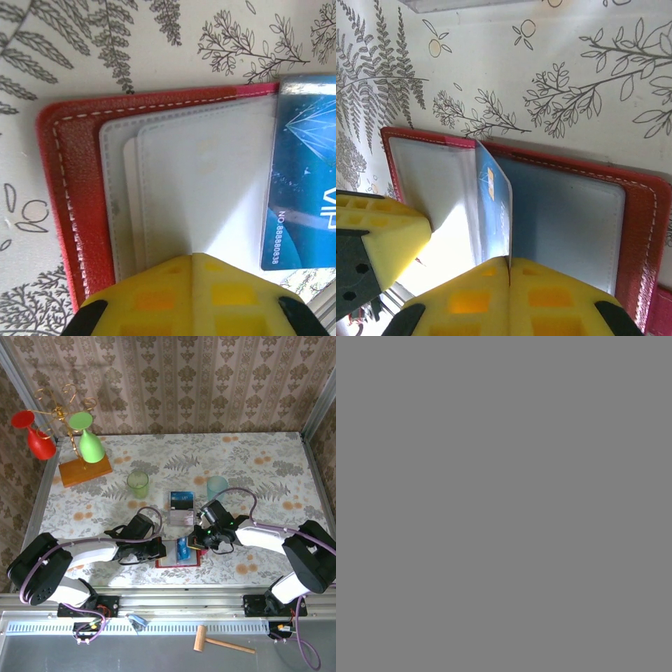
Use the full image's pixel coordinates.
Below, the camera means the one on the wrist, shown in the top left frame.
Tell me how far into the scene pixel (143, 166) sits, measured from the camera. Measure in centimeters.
7.6
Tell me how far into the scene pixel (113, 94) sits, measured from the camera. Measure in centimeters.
6.9
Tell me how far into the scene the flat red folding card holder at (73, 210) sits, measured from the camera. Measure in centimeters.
7.0
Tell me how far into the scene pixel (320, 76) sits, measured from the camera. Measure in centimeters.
9.4
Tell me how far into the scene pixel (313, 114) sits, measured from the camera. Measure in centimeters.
9.9
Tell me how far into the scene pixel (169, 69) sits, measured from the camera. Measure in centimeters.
7.5
